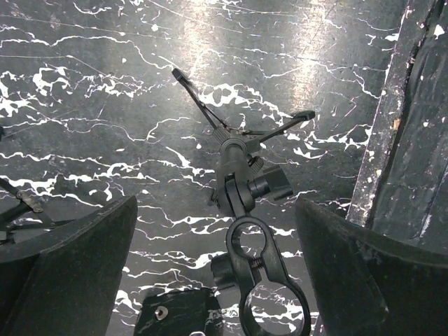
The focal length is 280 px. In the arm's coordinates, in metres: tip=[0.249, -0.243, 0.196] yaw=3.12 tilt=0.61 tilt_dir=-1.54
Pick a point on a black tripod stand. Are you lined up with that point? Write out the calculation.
Black tripod stand: at (240, 187)
Spot straight below the gripper: (221, 145)
Offset right in the picture ~ 0.014 m
Offset up in the picture ~ 0.007 m (as if seen from straight overhead; perspective puts the point's pixel below the landing spot)
Picture right, in the arm's axes = (cos(yaw), sin(yaw)) = (cos(3.12), sin(3.12)) = (-1.000, 0.022)
Picture up, in the arm's axes = (-sin(yaw), cos(yaw)) = (-0.022, -1.000)
Move = offset right * picture right + offset up * picture up = 0.014 * (-1.000, 0.022) + 0.007 * (-0.022, -1.000) = (-0.014, -0.007) m
Goal = tip + move = (0.249, -0.243) + (-0.014, -0.007) = (0.235, -0.250) m
Distance to move = sqrt((-0.014)**2 + (-0.007)**2) = 0.016 m
Lined up (within 0.02 m)? 0.016 < 0.02, so yes
